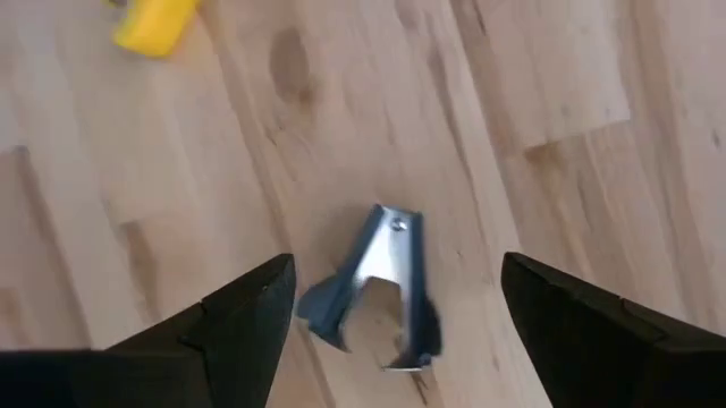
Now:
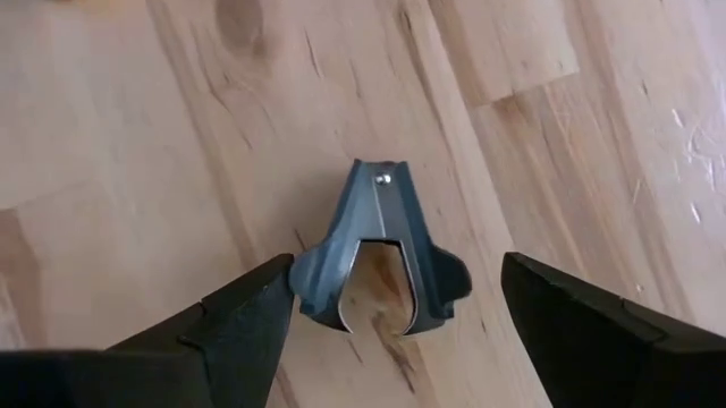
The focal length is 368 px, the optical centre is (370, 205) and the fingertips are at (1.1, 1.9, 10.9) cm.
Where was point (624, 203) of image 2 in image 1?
[668, 266]
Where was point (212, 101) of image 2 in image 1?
[267, 143]
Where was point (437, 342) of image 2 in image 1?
[451, 371]
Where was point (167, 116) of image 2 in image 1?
[234, 154]
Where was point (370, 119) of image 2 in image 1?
[400, 163]
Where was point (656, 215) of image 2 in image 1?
[707, 279]
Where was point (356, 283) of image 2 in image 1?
[380, 309]
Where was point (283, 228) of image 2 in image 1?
[321, 254]
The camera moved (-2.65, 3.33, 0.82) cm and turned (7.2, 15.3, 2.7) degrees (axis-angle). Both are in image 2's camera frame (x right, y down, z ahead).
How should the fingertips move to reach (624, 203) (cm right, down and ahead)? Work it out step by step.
Same point in image 1: (668, 266)
Lens distortion: small
Corrected for the turn = (668, 266) rotated by (-7.2, -15.3, -2.7) degrees = (539, 291)
Disparity in y = 291 - 203 = 88 px
Pixels from centre = 291 - 205 = 86 px
Depth = (focal length * move down - pixels from centre * move ahead) / disparity = (368 * 3.33 - 86 * 0.82) / 88 = (1225.44 - 70.52) / 88 = 1154.92 / 88 = 13.1 cm
Right of the camera = (x - centre x) * depth / focal length = (624 - 370) * 13.1 / 368 = 9.0 cm
Down from the camera = (y - centre y) * depth / focal length = (203 - 205) * 13.1 / 368 = -0.1 cm
From the fingertips = (right, down, depth) - fingertips = (9.0, -0.1, 13.1) - (1.1, 1.9, 10.9) = (7.9, -2.0, 2.2) cm
Would closing now pinch that exact spot? no
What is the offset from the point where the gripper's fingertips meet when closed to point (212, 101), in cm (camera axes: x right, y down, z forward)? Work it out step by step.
Same point in image 1: (267, 143)
Lens distortion: small
Corrected for the turn = (267, 143) rotated by (-7.2, -15.3, -2.7) degrees = (150, 193)
Disparity in y = 193 - 101 = 92 px
Pixels from centre = 193 - 205 = -12 px
Depth = (focal length * move down - pixels from centre * move ahead) / disparity = (368 * 3.33 - (-12) * 0.82) / 92 = (1225.44 - (-9.84)) / 92 = 1235.28 / 92 = 13.4 cm
Right of the camera = (x - centre x) * depth / focal length = (212 - 370) * 13.4 / 368 = -5.8 cm
Down from the camera = (y - centre y) * depth / focal length = (101 - 205) * 13.4 / 368 = -3.8 cm
From the fingertips = (right, down, depth) - fingertips = (-5.8, -3.8, 13.4) - (1.1, 1.9, 10.9) = (-6.9, -5.7, 2.5) cm
Would closing now pinch that exact spot? no
